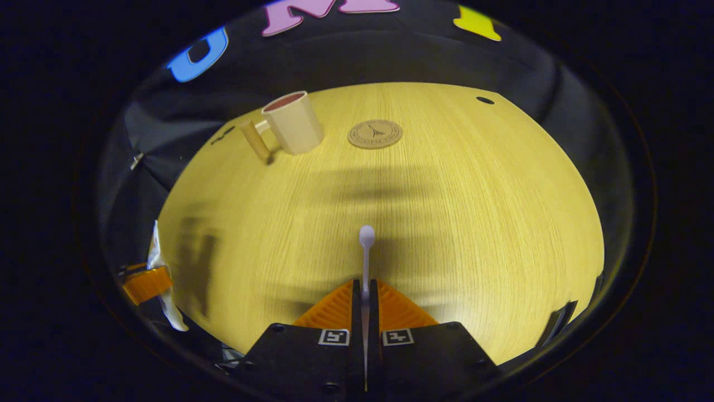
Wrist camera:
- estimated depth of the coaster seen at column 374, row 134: 11.2 in
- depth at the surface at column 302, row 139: 10.3 in
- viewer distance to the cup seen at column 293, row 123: 9.0 in
